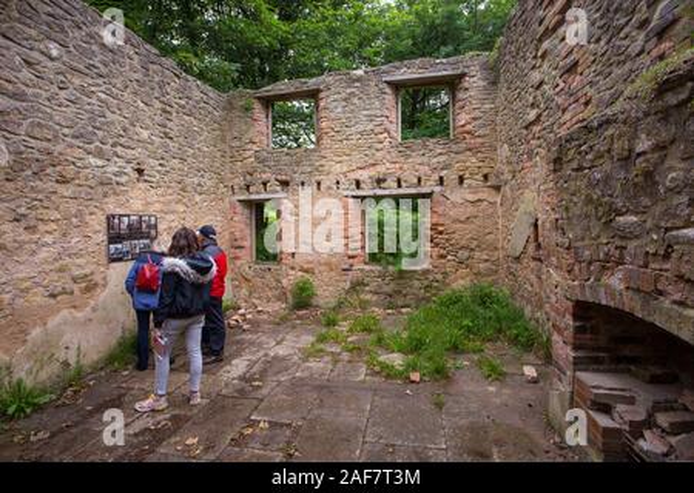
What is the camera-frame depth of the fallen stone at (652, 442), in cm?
197.0
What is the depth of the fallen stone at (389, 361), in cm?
418.8
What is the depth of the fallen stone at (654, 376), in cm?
228.9
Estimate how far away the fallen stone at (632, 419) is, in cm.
210.9
